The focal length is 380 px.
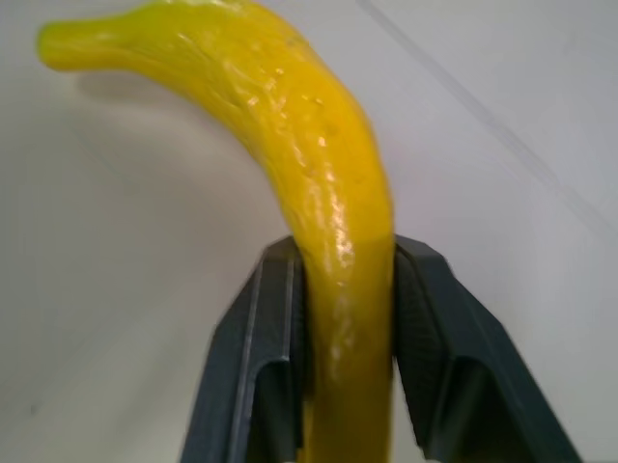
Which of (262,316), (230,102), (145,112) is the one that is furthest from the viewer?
(145,112)

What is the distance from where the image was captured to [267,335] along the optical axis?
6.2 centimetres

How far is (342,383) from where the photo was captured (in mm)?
72

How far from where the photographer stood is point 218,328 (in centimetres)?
6.4

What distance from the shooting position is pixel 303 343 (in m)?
0.07

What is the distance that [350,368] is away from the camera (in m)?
0.07

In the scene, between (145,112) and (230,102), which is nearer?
(230,102)

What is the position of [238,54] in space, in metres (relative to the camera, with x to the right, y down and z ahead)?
(-0.014, -0.039, 0.084)

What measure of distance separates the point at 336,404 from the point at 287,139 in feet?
0.18

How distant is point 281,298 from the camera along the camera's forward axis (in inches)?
2.54

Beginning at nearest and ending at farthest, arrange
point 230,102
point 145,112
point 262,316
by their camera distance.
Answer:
point 262,316 → point 230,102 → point 145,112

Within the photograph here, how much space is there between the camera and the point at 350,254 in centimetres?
7.3

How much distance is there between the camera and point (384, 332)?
0.07 meters

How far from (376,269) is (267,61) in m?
0.05

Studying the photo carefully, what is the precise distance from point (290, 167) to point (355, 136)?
16mm

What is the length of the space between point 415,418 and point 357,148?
53 mm

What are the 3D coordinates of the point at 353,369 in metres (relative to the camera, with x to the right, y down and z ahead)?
(0.010, 0.026, 0.072)

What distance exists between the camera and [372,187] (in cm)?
7.9

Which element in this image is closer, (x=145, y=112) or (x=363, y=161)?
(x=363, y=161)

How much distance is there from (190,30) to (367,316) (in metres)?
0.07

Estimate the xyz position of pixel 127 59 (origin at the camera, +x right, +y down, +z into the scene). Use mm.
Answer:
(-46, -45, 99)
